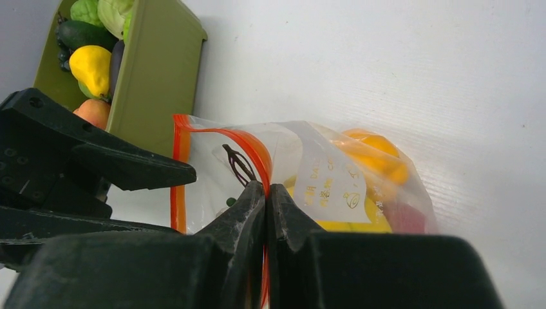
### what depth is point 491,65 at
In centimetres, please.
Close to 30.5 centimetres.

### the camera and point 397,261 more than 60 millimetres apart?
No.

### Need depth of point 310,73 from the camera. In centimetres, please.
Depth: 41.8 centimetres.

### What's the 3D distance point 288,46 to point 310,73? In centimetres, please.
Just about 6.8 centimetres.

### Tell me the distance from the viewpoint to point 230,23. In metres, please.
The camera is 0.533 metres from point 230,23.

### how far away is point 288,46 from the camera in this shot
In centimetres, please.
About 45.0 centimetres.

